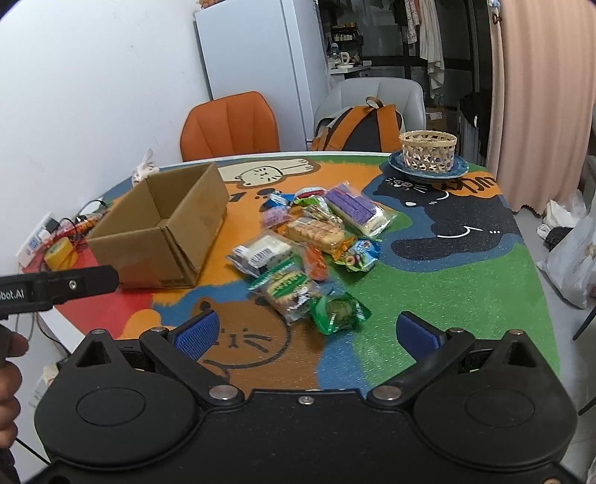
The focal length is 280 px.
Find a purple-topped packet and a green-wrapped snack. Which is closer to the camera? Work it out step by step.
Purple-topped packet: pixel (354, 210), depth: about 38.7 cm
Green-wrapped snack: pixel (337, 311), depth: about 24.5 cm
Compare the depths: 24.5 < 38.7
Closer: green-wrapped snack
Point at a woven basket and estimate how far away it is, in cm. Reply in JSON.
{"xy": [427, 151], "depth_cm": 43.6}
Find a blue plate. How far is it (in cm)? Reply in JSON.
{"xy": [462, 169], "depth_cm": 45.2}
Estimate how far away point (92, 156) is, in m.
0.762
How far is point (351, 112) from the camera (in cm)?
93.8
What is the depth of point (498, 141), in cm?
128.0
